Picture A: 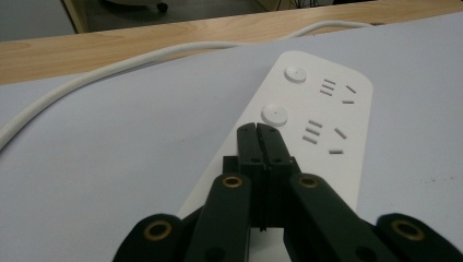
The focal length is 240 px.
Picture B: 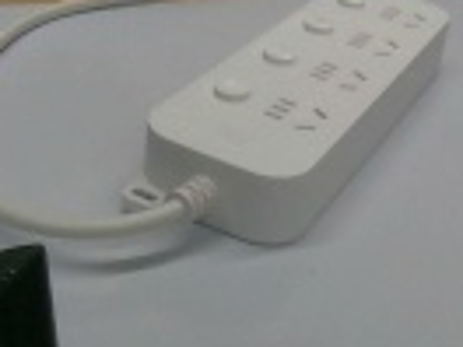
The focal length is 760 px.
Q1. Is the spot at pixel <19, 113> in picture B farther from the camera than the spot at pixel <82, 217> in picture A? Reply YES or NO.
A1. YES.

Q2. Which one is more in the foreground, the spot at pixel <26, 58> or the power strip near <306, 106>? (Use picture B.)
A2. The power strip near <306, 106>.

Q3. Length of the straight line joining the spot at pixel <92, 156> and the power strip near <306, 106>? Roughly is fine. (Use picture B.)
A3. 9 cm.

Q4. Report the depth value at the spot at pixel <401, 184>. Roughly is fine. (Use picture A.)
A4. 15 cm.

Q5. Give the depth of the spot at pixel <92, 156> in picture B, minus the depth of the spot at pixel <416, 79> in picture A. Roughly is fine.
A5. 10 cm.

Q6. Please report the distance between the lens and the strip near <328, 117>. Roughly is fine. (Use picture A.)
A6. 14 cm.

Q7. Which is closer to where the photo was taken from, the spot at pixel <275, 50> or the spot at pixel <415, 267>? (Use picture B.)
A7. The spot at pixel <415, 267>.

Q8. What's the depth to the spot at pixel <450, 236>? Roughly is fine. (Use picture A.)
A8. 13 cm.

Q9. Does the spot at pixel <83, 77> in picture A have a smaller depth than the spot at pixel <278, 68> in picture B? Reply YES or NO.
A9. YES.

